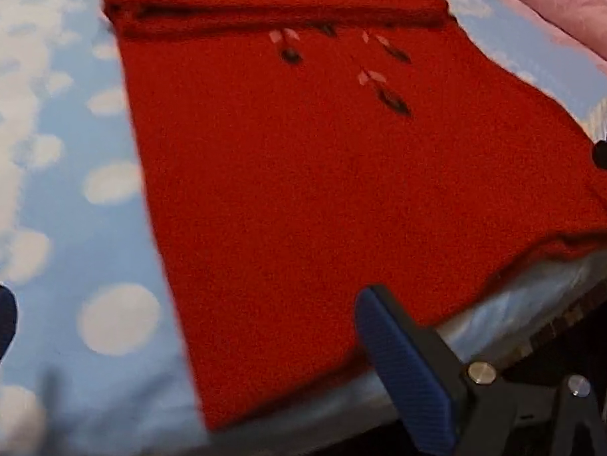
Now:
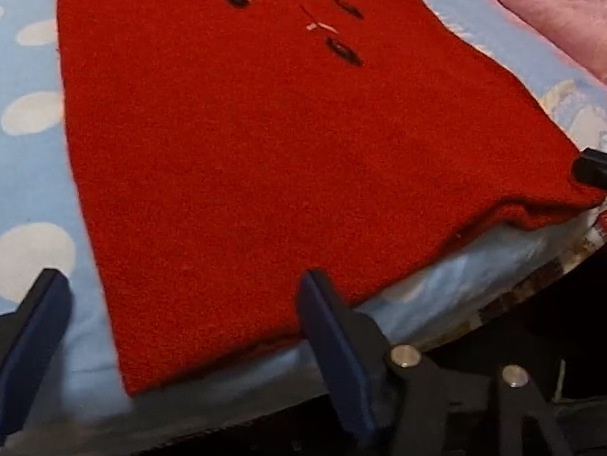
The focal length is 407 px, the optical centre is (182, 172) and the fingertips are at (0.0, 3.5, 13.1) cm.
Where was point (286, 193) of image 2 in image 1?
[343, 247]
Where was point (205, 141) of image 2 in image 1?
[270, 202]
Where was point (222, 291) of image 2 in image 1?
[287, 339]
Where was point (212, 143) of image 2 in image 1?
[276, 203]
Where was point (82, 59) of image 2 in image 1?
[152, 127]
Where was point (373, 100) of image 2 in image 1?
[422, 149]
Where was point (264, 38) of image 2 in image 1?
[319, 93]
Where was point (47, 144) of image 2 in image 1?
[129, 212]
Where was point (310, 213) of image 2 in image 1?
[365, 264]
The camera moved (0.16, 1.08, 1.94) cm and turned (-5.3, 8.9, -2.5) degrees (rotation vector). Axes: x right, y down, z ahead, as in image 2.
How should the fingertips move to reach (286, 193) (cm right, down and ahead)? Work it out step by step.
Match in image 1: (343, 247)
Lens distortion: too large to triangulate
Depth: about 14.6 cm
Right of the camera = (x - centre x) * depth / focal length = (286 - 182) * 14.6 / 407 = 3.7 cm
Down from the camera = (y - centre y) * depth / focal length = (193 - 172) * 14.6 / 407 = 0.8 cm
Offset = (right, down, depth) - fingertips = (3.7, 0.8, 14.6) - (0.0, 3.5, 13.1) = (3.7, -2.7, 1.5) cm
Between the fingers? no
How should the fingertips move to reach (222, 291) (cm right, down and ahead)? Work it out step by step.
Match in image 1: (287, 339)
Lens distortion: too large to triangulate
Depth: about 11.4 cm
Right of the camera = (x - centre x) * depth / focal length = (222 - 182) * 11.4 / 407 = 1.1 cm
Down from the camera = (y - centre y) * depth / focal length = (291 - 172) * 11.4 / 407 = 3.3 cm
Offset = (right, down, depth) - fingertips = (1.1, 3.3, 11.4) - (0.0, 3.5, 13.1) = (1.1, -0.2, -1.7) cm
Between the fingers? yes
